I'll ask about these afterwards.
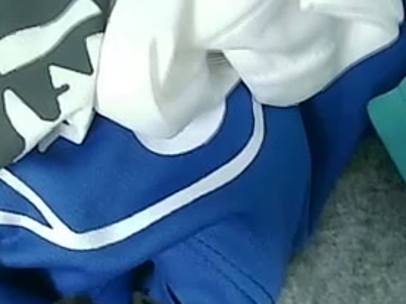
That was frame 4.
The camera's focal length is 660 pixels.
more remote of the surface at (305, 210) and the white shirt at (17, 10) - the surface at (305, 210)
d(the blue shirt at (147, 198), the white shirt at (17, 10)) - 6 centimetres
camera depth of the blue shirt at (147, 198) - 18 centimetres
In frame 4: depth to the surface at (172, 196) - 18 centimetres
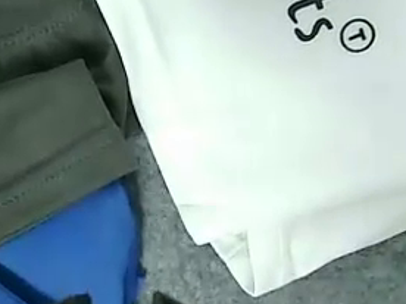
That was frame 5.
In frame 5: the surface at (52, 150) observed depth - 23 centimetres
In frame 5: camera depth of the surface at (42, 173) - 23 centimetres
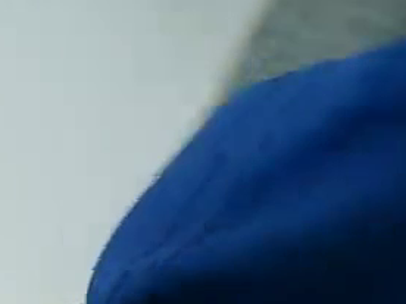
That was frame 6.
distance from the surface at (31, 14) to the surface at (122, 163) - 9 centimetres
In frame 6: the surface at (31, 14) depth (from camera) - 29 centimetres
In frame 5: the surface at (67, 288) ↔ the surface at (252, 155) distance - 8 centimetres
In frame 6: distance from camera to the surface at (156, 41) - 33 centimetres
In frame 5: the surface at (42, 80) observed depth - 22 centimetres
